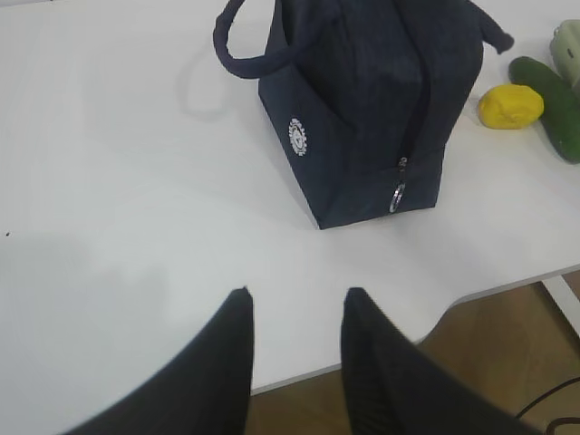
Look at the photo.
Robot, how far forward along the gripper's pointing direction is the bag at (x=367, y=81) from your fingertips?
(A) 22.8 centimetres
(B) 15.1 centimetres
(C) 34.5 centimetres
A
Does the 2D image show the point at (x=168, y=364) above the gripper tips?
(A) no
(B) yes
A
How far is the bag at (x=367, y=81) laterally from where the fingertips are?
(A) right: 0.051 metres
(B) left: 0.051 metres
A
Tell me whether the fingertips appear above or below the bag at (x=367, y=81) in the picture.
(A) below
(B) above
A
